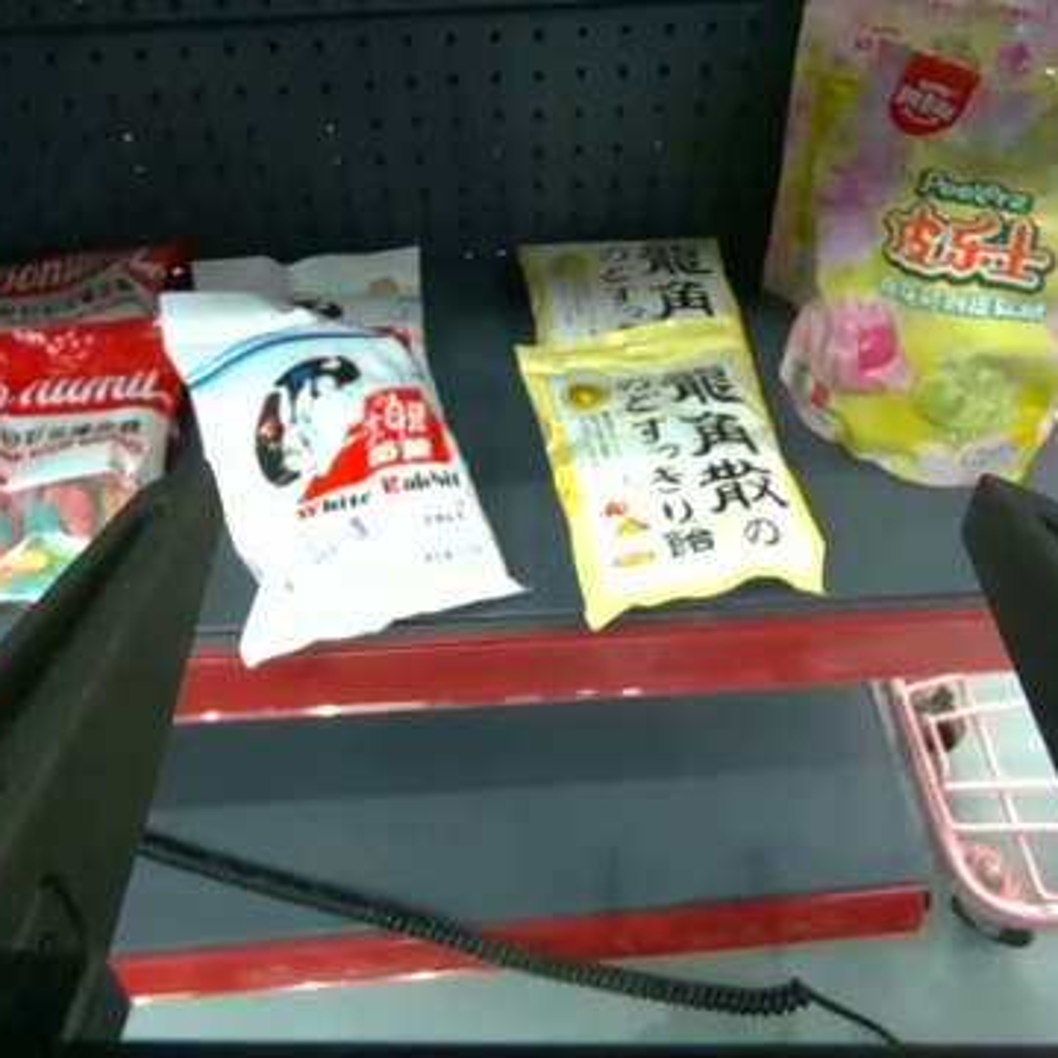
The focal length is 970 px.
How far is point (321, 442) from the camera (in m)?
0.468
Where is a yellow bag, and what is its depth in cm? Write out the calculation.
Pixel: (677, 427)
Endpoints: (560, 498), (773, 442)
Apparent size = sqrt((773 - 560)^2 + (498 - 442)^2) = 220 px
Physical size ≈ 11.8 cm
Distance = focal length * physical size / apparent size = 970 * 11.8 / 220 = 52.0 cm
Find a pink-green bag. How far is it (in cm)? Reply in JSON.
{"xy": [971, 239], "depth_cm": 43.8}
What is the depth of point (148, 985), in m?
0.720
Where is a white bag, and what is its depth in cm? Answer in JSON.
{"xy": [336, 442], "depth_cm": 46.7}
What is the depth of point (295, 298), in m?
0.564
